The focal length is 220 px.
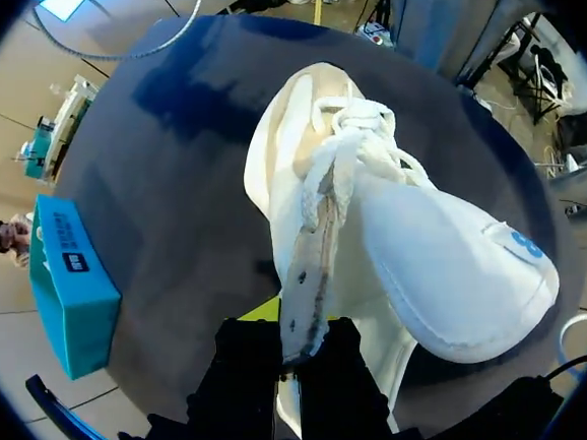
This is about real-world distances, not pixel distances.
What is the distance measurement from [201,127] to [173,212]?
0.14 metres

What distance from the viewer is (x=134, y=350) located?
0.28 m

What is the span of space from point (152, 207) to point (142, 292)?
0.482ft

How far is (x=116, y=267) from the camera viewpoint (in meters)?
0.30

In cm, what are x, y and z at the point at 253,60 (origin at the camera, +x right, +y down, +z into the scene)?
(-6.8, -27.6, 29.3)

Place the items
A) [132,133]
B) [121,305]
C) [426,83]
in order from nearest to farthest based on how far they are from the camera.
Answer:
[426,83]
[121,305]
[132,133]

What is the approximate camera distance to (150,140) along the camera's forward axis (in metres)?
0.31

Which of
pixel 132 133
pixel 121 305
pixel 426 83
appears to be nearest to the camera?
pixel 426 83

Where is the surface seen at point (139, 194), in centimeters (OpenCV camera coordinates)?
(-26.9, -4.3, 30.5)

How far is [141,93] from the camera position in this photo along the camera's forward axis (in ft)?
1.13

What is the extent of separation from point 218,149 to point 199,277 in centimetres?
18.2

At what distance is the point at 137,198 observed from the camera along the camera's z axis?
0.30 meters

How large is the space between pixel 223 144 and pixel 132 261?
0.849 ft

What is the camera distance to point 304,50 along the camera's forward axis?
10.95 inches

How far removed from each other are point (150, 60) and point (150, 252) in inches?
20.24

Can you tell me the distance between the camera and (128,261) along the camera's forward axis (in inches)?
11.71

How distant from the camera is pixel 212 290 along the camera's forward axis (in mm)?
264

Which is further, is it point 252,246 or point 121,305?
point 121,305

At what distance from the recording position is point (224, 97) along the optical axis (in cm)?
29.2

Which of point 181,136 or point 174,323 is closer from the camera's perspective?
point 174,323

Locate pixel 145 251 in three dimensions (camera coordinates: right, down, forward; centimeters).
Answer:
(-24.3, 5.3, 29.1)

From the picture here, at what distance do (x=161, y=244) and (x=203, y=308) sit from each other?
11.7 cm
